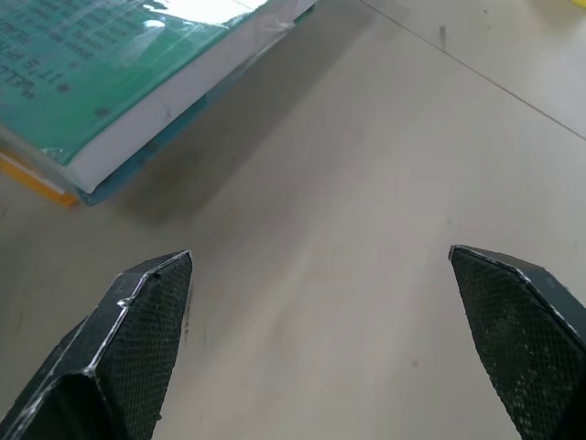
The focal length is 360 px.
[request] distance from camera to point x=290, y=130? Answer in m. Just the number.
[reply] 0.205
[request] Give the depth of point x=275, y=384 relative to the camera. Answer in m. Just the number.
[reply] 0.145
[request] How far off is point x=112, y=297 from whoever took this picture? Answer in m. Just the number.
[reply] 0.070
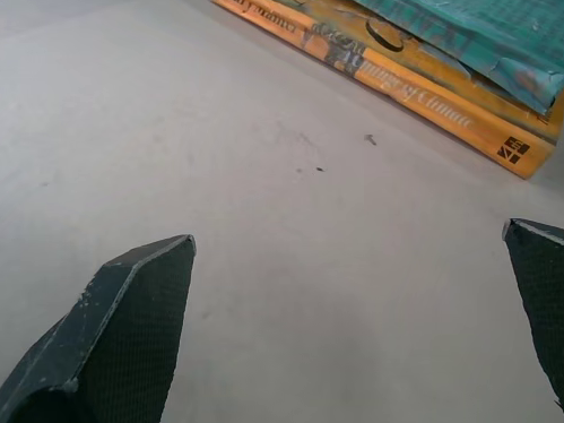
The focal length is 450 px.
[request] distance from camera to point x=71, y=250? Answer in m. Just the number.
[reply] 0.149
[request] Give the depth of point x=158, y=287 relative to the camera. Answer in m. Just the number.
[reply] 0.082
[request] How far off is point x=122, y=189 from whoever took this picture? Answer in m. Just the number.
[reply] 0.171
